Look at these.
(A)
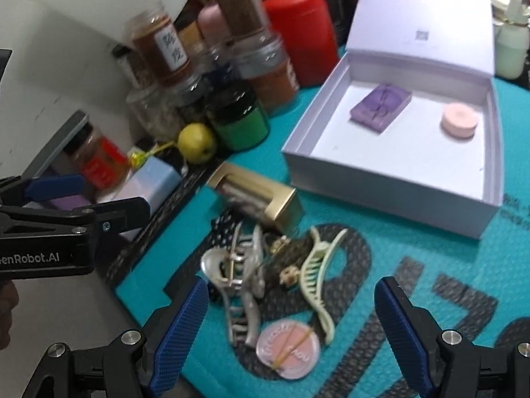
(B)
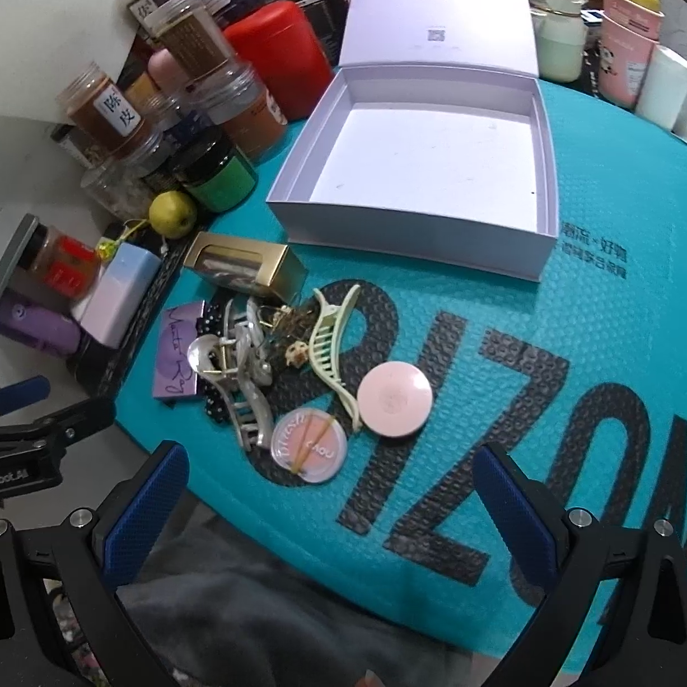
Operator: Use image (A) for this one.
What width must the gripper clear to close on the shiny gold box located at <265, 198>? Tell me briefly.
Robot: For the shiny gold box located at <265, 198>, the width is 4.4 centimetres.
